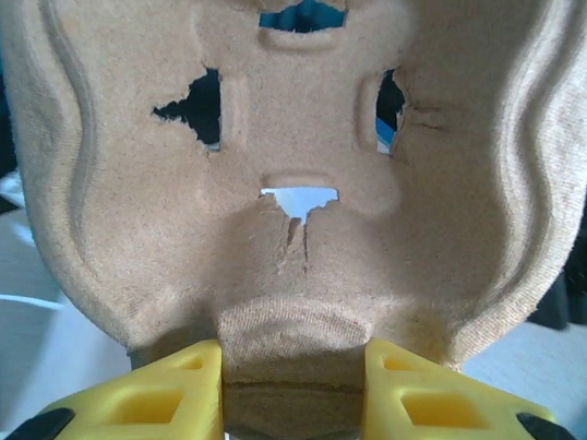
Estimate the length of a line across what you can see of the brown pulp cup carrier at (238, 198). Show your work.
True size ≈ 10.2 cm
Endpoints: (26, 198), (583, 198)
Size in the image = 583 − 26 = 557 px
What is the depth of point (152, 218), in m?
0.10
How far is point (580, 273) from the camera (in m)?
0.23
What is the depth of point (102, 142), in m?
0.08
